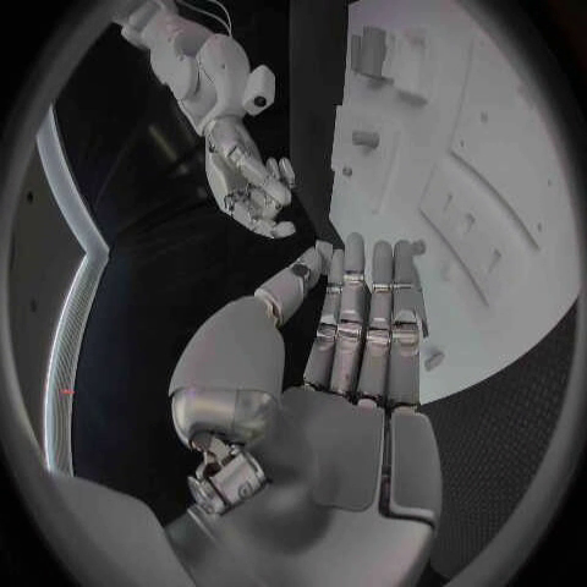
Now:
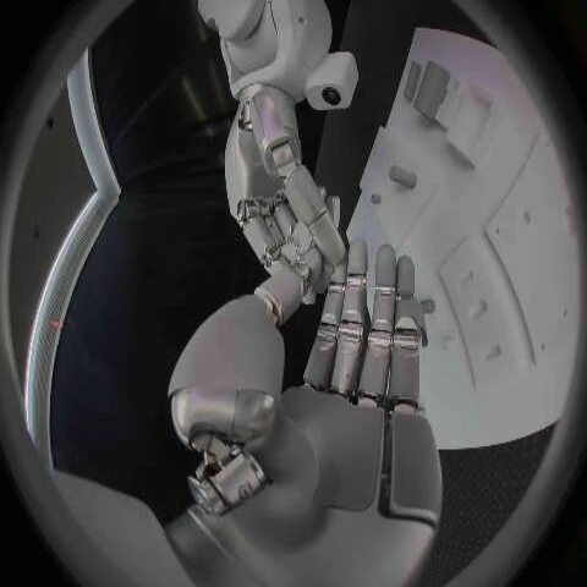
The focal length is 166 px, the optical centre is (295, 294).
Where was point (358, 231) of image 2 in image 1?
[340, 210]
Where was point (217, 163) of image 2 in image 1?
[197, 198]
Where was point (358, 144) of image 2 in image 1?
[323, 131]
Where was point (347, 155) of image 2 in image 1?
[316, 146]
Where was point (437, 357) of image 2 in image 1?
[439, 293]
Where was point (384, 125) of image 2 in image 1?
[341, 103]
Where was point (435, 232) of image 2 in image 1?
[407, 175]
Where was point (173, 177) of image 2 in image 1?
[157, 223]
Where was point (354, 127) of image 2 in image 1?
[316, 118]
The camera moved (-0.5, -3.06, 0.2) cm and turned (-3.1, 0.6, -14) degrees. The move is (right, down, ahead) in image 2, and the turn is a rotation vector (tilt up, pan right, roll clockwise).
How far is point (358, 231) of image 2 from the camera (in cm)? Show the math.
Same point in image 1: (340, 210)
Lens distortion: too large to triangulate
Depth ≈ 33.6 cm
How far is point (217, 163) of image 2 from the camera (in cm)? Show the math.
Same point in image 1: (197, 198)
Lens distortion: too large to triangulate
Depth ≈ 103.1 cm
